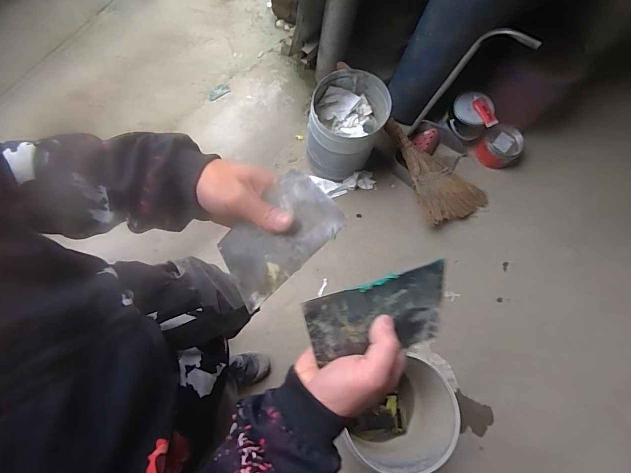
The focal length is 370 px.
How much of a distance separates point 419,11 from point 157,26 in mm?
1182

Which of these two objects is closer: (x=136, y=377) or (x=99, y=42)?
(x=136, y=377)

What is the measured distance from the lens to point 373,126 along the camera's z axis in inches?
56.17

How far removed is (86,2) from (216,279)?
1720 mm

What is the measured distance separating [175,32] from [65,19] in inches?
19.46

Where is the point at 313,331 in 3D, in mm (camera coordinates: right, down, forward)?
(-3, 79, 309)

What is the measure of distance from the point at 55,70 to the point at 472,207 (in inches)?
74.25

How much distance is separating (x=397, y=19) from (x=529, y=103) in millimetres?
598

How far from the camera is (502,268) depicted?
1.533 metres

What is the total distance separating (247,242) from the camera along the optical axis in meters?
0.341

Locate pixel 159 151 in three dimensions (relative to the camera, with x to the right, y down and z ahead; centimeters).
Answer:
(-14.3, -7.8, 32.6)

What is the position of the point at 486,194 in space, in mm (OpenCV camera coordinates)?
(693, -174, 1601)

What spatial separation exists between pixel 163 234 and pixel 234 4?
1177 mm

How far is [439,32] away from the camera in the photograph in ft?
4.006

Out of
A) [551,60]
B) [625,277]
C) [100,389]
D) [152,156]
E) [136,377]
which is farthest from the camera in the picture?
[625,277]

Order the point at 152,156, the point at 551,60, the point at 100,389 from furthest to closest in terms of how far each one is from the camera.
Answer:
the point at 551,60, the point at 152,156, the point at 100,389

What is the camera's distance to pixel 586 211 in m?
1.608

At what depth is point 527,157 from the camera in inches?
63.90

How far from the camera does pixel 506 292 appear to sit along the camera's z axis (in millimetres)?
1487

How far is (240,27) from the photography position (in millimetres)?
1715

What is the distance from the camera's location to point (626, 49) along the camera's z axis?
202.6cm

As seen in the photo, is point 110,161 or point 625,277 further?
point 625,277

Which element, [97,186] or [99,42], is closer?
[97,186]
